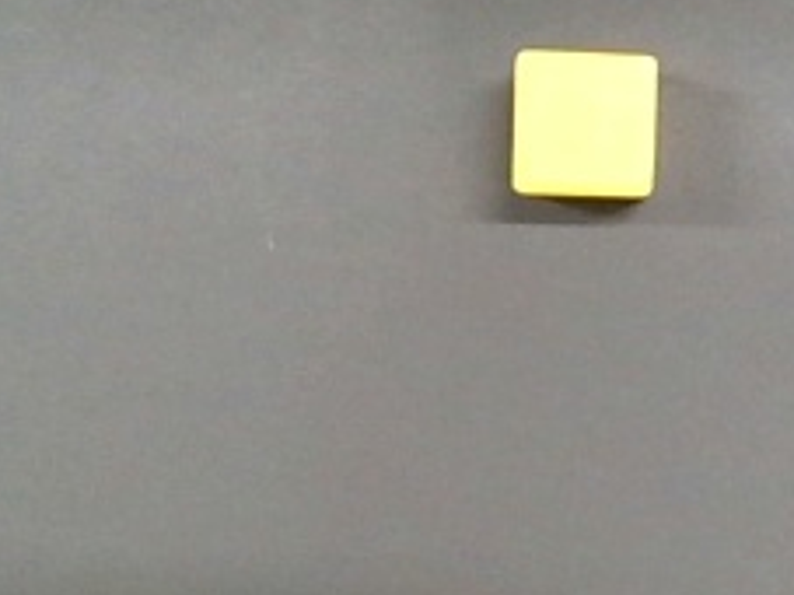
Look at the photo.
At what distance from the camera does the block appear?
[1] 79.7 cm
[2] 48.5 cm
2
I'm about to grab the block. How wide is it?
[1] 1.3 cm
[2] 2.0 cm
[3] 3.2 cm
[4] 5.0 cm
4
